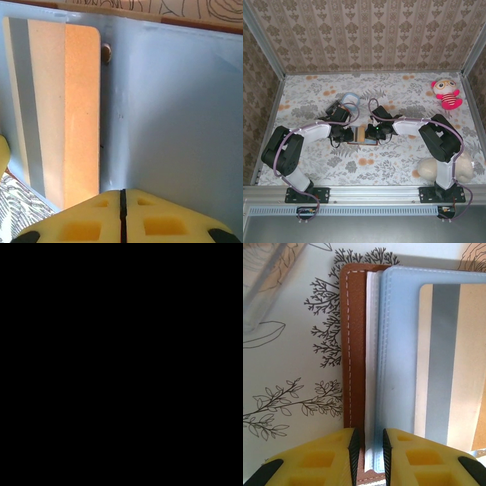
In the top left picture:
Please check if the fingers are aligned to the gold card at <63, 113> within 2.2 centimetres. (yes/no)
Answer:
No
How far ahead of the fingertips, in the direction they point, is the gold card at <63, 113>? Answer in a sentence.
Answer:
The approach-axis offset between the TCP and the gold card at <63, 113> is 1.5 centimetres.
